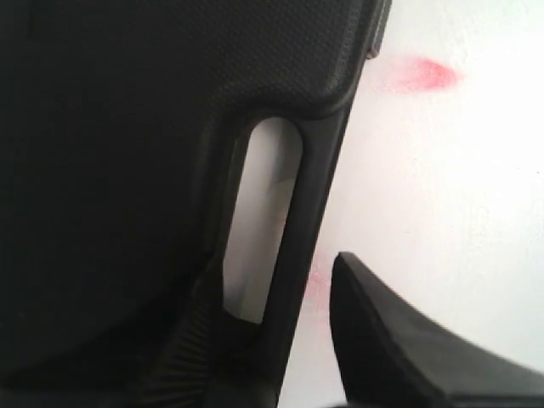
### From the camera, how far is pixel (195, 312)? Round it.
9 centimeters

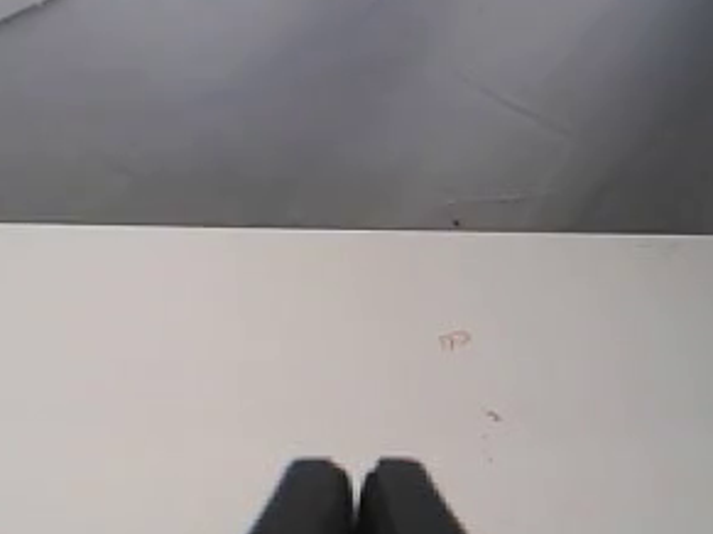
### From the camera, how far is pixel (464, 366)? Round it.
57 centimeters

